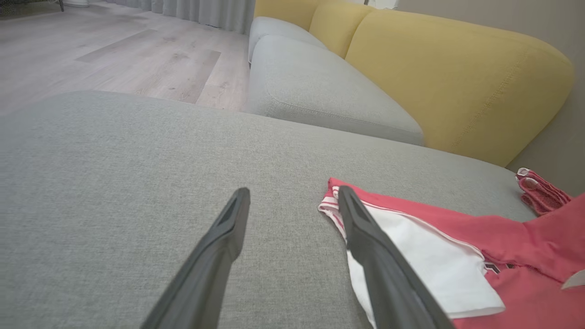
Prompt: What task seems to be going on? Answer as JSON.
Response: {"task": "picking up or folding a red and white garment on a sofa"}

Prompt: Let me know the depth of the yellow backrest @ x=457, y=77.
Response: 69.5 centimetres

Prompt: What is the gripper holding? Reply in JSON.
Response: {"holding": null}

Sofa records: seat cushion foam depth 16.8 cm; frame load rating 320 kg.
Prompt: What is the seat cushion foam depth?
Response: The seat cushion foam depth is 16.8 cm.

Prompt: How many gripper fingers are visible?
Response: Two fingers

